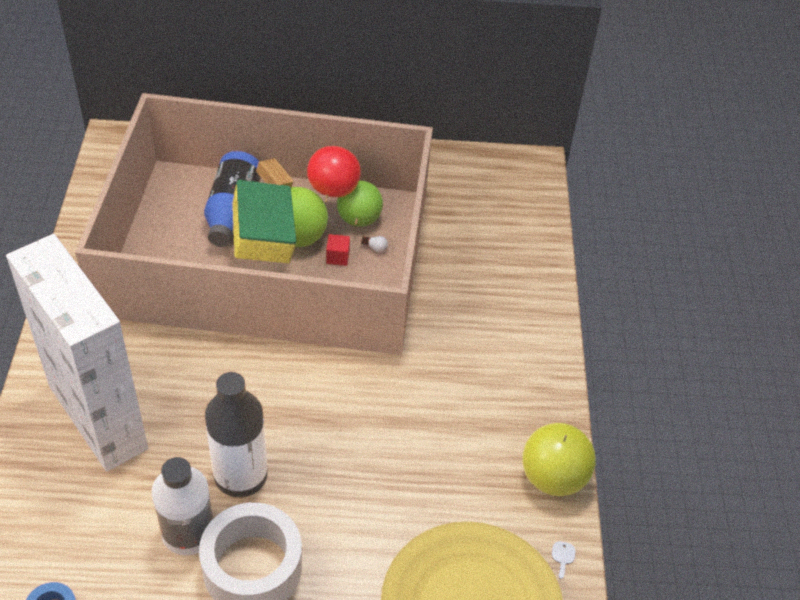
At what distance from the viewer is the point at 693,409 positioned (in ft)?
7.548

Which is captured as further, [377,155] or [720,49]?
[720,49]

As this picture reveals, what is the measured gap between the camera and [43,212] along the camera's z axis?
2.569 meters

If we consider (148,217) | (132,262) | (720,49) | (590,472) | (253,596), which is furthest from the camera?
(720,49)

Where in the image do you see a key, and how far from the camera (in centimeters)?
[563,555], 122.6 centimeters

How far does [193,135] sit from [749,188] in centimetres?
166.0

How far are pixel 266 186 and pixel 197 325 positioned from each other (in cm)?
19.7

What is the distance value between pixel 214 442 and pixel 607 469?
1198 mm

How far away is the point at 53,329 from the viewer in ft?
3.690

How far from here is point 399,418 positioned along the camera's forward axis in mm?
1336

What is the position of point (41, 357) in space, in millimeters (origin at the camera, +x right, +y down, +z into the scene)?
(-416, 67, 1283)

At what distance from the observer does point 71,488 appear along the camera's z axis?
125.2cm

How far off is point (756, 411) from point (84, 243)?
1516mm

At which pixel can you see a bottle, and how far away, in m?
[236, 437], 1.162 m

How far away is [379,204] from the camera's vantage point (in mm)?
1504

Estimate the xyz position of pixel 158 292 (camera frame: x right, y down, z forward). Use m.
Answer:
(-0.297, -0.009, 1.361)

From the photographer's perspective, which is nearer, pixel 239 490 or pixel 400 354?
pixel 239 490

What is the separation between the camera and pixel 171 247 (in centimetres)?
149.3

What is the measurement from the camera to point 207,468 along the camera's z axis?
127.8cm
